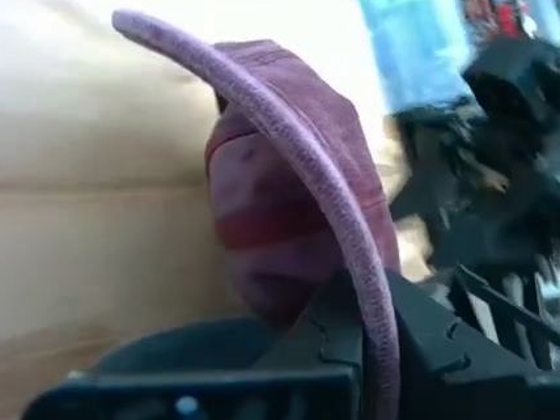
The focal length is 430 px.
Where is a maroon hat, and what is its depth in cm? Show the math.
Pixel: (305, 227)
Edges: (222, 241), (376, 170)
Span in pixels = sqrt((376 - 222)^2 + (241 - 170)^2) = 170 px
True span ≈ 4.9 cm
Distance from the camera = focal length * true span / span in pixels = 430 * 4.9 / 170 = 12.4 cm
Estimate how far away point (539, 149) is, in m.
0.269
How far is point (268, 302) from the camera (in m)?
0.123
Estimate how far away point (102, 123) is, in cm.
22.0
